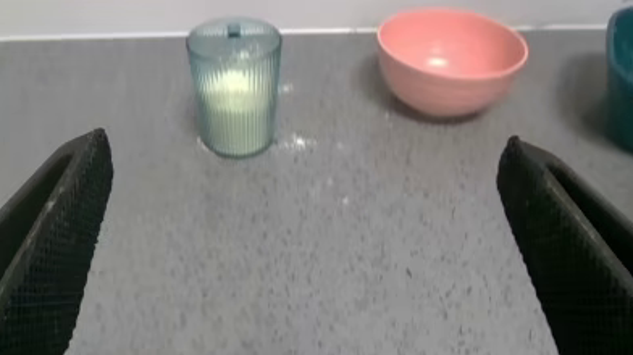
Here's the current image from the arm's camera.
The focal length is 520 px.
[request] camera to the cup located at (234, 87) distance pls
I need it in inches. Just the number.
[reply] 17.5
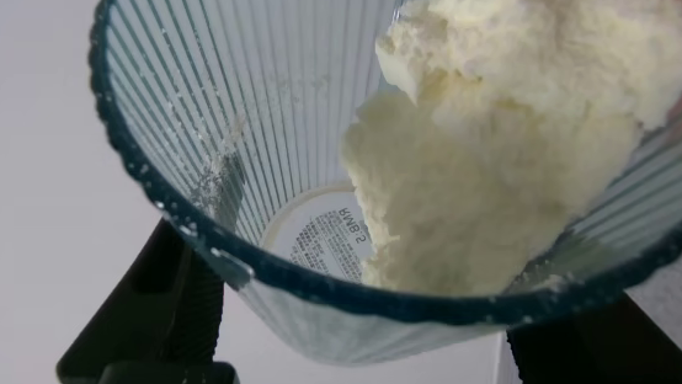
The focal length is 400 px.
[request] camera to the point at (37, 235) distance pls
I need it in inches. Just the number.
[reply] 19.2
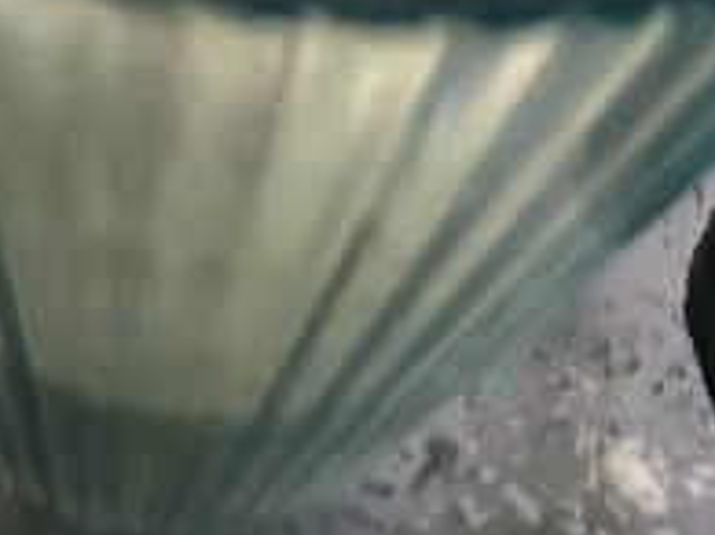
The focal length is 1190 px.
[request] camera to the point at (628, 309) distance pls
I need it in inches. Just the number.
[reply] 6.5
